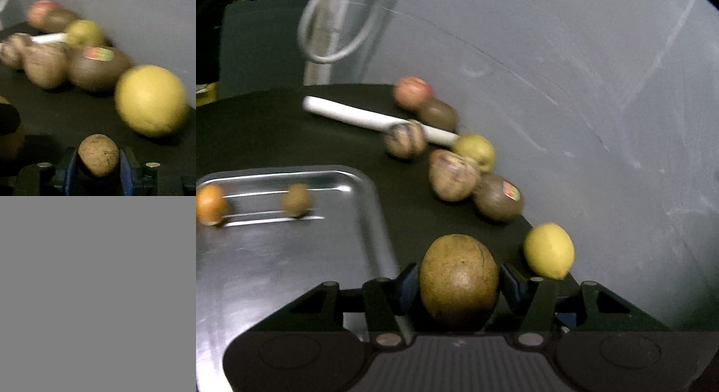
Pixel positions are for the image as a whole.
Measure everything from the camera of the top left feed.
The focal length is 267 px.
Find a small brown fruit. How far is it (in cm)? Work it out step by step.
Location: (98, 155)
Edge pixels: (89, 136), (110, 173)
Size in the image = sqrt((110 - 89)^2 + (173 - 136)^2) = 43 px
Physical size: about 2.4 cm
Distance = focal length * physical size / size in the image = 267 * 2.4 / 43 = 14.9 cm
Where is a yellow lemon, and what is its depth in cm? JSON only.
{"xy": [150, 100], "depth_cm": 19.1}
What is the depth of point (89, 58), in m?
0.257
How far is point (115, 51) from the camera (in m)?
0.265
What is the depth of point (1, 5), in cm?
65.4
